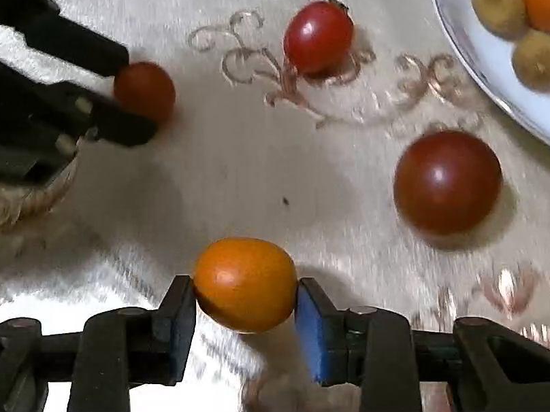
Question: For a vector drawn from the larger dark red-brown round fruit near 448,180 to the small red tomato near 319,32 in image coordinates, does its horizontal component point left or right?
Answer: left

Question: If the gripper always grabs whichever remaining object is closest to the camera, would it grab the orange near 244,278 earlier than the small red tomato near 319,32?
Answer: yes

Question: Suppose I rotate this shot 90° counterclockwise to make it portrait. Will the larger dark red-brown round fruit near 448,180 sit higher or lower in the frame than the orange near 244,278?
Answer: higher

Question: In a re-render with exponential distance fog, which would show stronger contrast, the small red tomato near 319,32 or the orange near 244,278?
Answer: the orange

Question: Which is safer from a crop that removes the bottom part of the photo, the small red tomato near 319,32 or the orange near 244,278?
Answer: the small red tomato

